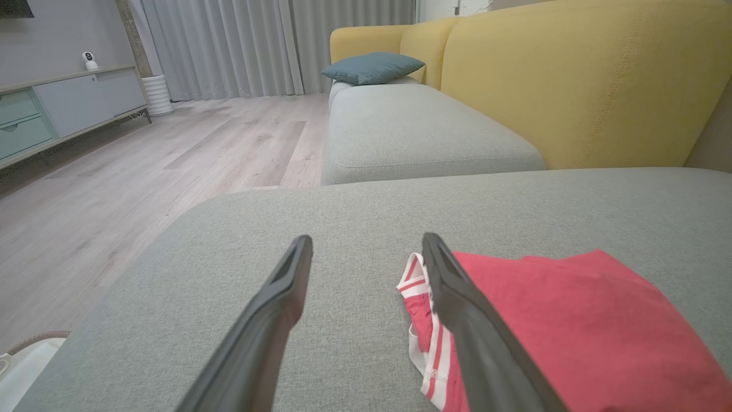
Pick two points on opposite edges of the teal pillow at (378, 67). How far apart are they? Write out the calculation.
Real span ≈ 65.7 cm
Endpoints: (321, 71), (424, 65)
Span in pixels = sqrt((424 - 321)^2 + (71 - 65)^2) = 103 px
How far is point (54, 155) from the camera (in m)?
1.89
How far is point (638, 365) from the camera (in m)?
0.16
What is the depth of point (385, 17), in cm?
317.9
